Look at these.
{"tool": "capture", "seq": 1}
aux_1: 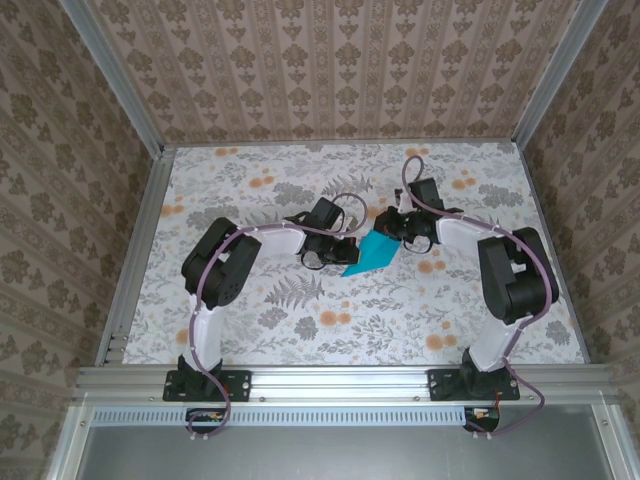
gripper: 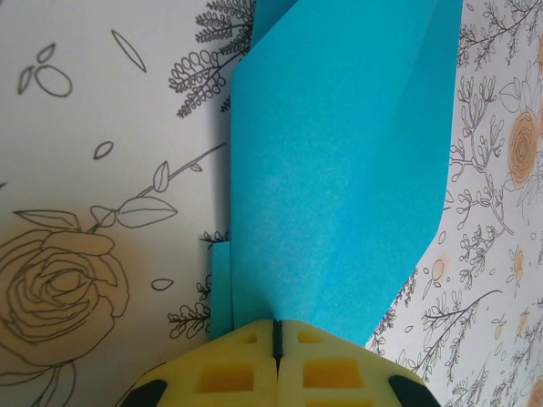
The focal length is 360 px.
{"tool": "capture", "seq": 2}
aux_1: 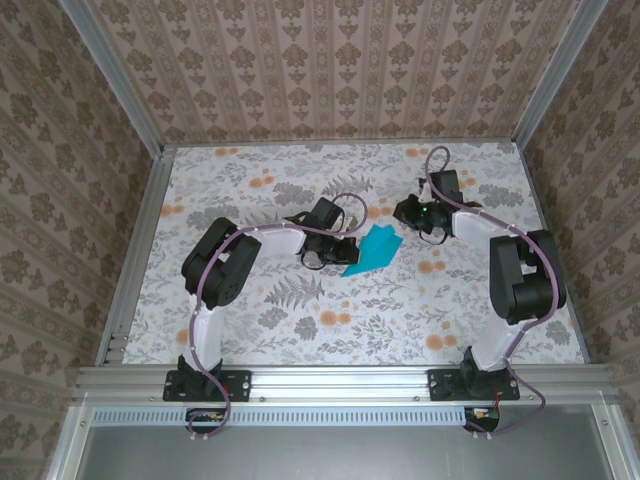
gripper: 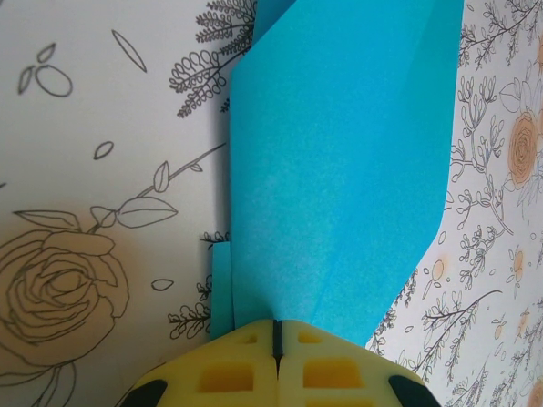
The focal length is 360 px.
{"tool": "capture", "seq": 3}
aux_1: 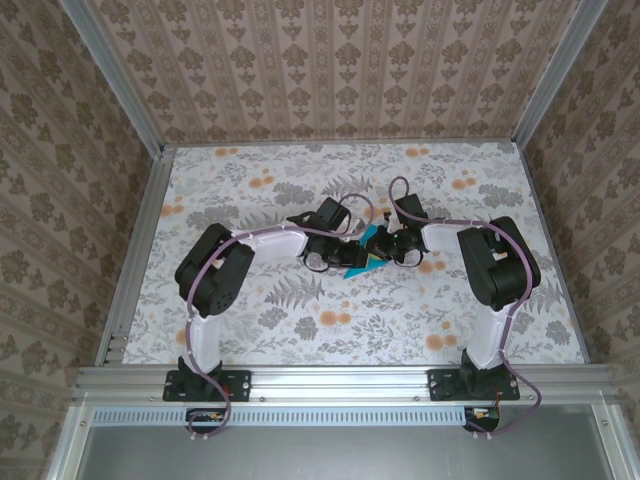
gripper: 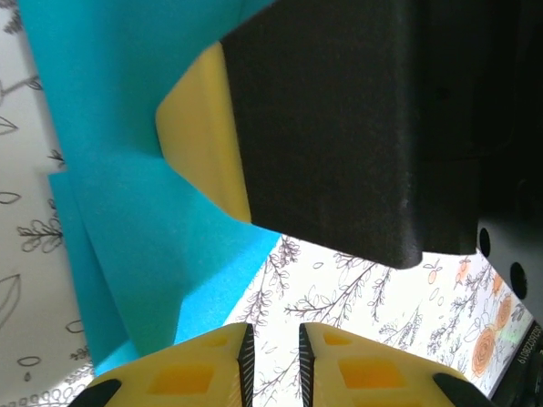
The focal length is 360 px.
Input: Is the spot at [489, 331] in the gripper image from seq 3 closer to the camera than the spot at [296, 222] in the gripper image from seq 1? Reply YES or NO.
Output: NO
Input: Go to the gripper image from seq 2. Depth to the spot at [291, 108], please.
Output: 84mm
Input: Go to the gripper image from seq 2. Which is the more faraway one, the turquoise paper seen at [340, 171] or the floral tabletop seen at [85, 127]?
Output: the turquoise paper
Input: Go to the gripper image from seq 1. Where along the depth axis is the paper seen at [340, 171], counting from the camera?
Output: 91mm
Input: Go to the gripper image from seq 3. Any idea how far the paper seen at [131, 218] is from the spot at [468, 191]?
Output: 82mm
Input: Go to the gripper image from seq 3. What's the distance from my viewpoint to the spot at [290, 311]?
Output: 138mm
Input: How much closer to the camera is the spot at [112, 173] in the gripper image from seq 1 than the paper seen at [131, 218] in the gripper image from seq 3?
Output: 29mm
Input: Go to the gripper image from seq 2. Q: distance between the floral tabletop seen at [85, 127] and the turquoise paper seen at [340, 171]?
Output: 62mm
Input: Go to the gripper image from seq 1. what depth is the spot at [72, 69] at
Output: 62mm
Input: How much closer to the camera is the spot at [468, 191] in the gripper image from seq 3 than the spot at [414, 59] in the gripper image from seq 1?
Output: 38mm
